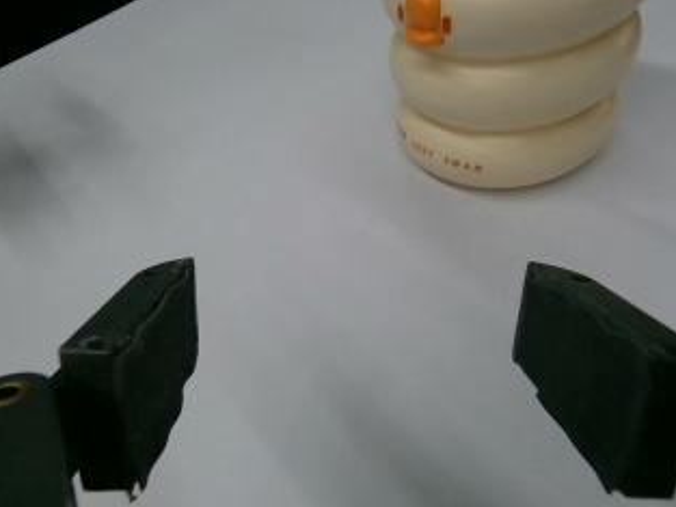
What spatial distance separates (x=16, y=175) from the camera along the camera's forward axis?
12.88 inches

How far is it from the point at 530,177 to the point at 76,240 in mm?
245

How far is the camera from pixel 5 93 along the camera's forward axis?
1.393 feet

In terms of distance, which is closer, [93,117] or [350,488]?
[350,488]

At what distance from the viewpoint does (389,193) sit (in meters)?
0.238

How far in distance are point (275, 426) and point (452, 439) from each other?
0.063m

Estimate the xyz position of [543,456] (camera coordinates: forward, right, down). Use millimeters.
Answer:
(151, 64, 64)

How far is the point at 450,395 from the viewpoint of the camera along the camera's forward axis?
169mm

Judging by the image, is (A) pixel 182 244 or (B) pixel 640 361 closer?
(B) pixel 640 361

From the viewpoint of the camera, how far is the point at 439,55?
0.613 ft

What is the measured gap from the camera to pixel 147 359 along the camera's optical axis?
7.2cm

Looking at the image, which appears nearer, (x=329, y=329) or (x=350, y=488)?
(x=350, y=488)

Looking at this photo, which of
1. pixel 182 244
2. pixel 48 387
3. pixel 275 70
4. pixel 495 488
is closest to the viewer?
pixel 48 387

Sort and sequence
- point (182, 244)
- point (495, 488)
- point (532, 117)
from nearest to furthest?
point (495, 488) < point (532, 117) < point (182, 244)

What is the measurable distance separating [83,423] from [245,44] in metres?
0.377

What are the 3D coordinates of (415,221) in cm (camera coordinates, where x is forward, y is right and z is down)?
(22.3, 3.6, -1.5)

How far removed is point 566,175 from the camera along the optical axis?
225 mm

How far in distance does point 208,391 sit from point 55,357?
87mm

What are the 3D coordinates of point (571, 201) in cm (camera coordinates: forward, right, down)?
(21.4, 10.3, -2.3)

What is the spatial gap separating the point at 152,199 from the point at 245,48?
17.4cm

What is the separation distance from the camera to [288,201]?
0.250 m

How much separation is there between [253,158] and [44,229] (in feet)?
0.453

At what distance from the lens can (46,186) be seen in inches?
12.24
